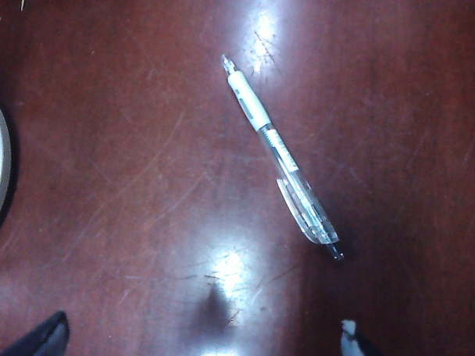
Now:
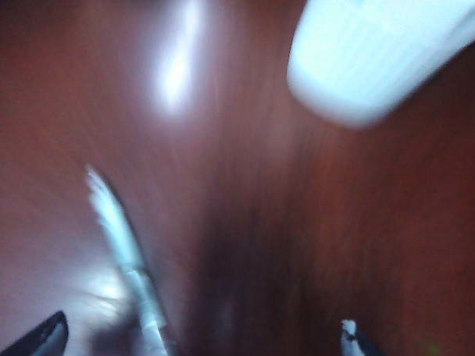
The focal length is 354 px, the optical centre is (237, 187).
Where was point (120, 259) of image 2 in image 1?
[256, 121]
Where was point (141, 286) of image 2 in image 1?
[276, 140]
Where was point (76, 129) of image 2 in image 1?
[204, 27]
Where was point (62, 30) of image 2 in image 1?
out of view
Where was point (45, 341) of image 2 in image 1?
on the gripper
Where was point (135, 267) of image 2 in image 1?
[269, 126]
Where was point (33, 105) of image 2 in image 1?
[169, 16]
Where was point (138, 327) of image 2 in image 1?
[280, 173]
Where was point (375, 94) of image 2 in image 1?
out of view
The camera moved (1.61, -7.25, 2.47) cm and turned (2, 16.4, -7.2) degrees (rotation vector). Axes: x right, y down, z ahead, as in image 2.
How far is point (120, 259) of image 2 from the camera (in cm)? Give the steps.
Match in image 1: (256, 121)
Lens distortion: small
Without the rotation = (256, 121) rotated by (-2, -16.4, 7.2) degrees = (161, 129)
Parallax in y = 129 - 259 = -130 px
Pixels from centre = 129 - 187 = -58 px
Depth = (focal length * move down - pixels from centre * move ahead) / parallax = (354 * (-7.25) - (-58) * 2.47) / (-130) = (-2566.5 - (-143.26)) / (-130) = -2423.24 / (-130) = 18.6 cm
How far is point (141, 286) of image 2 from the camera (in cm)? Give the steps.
Match in image 1: (276, 140)
Lens distortion: small
Without the rotation = (276, 140) rotated by (-2, -16.4, 7.2) degrees = (179, 151)
Parallax in y = 151 - 286 = -135 px
Pixels from centre = 151 - 187 = -36 px
Depth = (focal length * move down - pixels from centre * move ahead) / parallax = (354 * (-7.25) - (-36) * 2.47) / (-135) = (-2566.5 - (-88.92)) / (-135) = -2477.58 / (-135) = 18.4 cm
